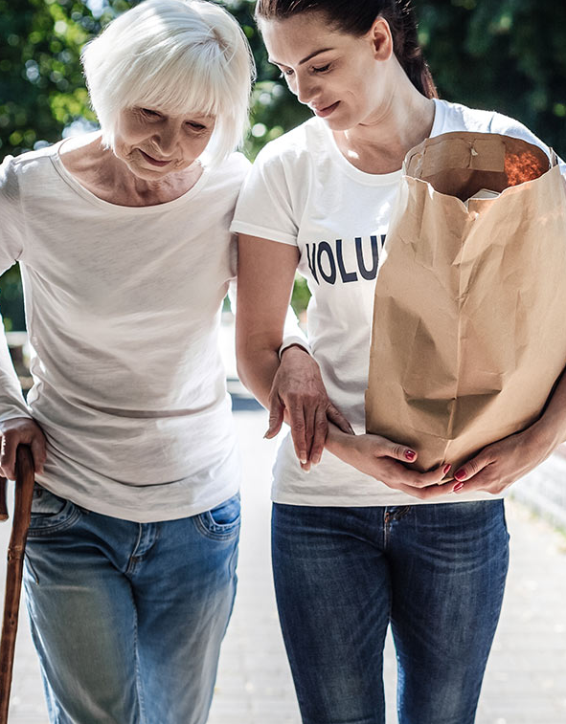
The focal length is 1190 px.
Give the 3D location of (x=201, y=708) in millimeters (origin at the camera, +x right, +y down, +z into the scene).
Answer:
(-186, 794, 2696)

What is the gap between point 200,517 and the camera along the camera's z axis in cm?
263

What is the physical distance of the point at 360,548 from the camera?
2481 millimetres

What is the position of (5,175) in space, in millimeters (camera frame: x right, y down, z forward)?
(-585, -393, 2521)

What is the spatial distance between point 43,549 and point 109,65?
1.01 m

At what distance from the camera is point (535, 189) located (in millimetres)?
2072

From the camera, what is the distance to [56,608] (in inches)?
97.4

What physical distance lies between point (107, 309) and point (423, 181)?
76 cm

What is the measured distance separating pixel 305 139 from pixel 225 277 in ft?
1.12

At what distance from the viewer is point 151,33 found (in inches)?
93.3

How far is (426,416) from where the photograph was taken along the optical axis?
7.21 feet

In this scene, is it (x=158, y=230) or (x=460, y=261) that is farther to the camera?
(x=158, y=230)

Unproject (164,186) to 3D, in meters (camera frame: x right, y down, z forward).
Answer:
(-0.25, -0.37, 2.56)

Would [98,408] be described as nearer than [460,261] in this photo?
No

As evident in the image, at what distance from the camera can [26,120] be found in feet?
56.0

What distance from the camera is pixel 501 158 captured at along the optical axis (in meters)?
2.21

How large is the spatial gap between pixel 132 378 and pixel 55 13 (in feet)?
58.6

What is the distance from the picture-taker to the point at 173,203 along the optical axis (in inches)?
98.8

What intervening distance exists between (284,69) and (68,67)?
16.7 metres

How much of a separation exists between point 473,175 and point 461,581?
33.2 inches
